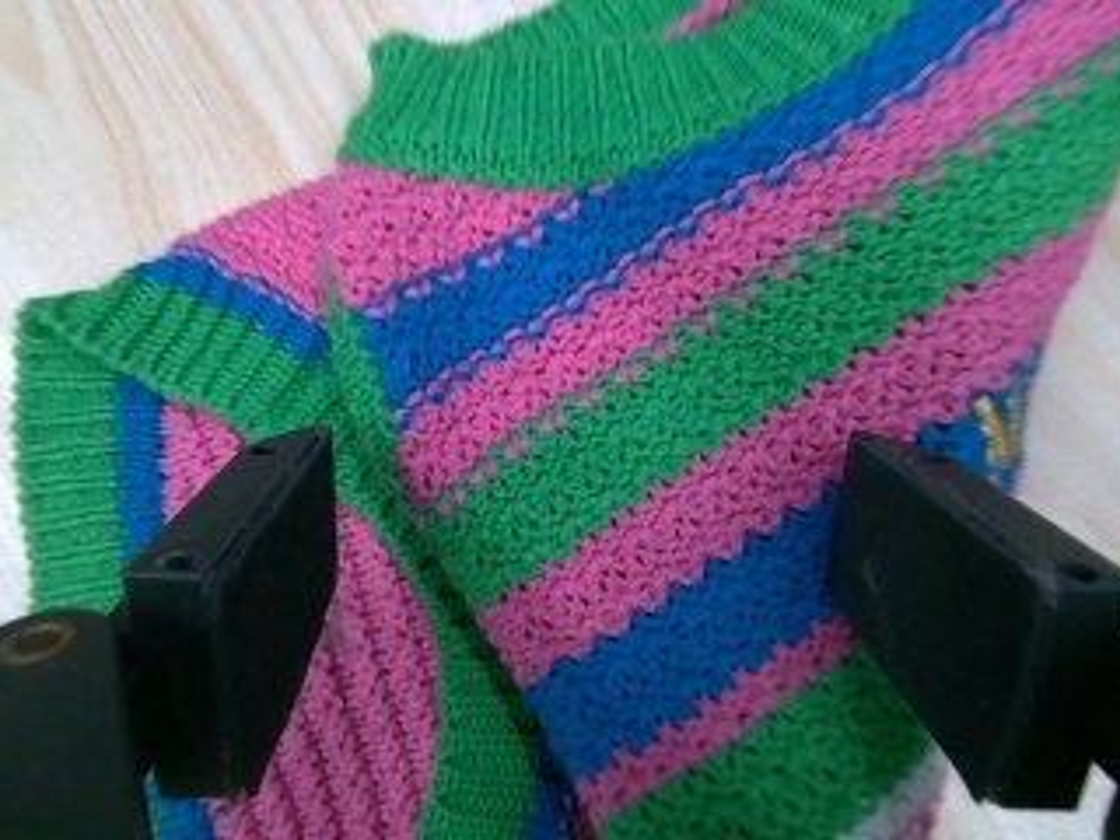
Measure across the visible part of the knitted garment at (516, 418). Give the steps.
True span ~ 14.8 cm
Edges: (19, 418), (1020, 418)
Apparent span = 1020 - 19 = 1001 px
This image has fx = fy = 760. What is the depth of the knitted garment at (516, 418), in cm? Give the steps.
Distance = focal length * true span / apparent span = 760 * 14.8 / 1001 = 11.2 cm
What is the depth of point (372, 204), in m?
0.117
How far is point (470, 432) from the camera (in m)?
0.109
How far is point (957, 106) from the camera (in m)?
0.105
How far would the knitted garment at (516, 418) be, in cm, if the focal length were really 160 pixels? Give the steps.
Distance = focal length * true span / apparent span = 160 * 14.8 / 1001 = 2.4 cm
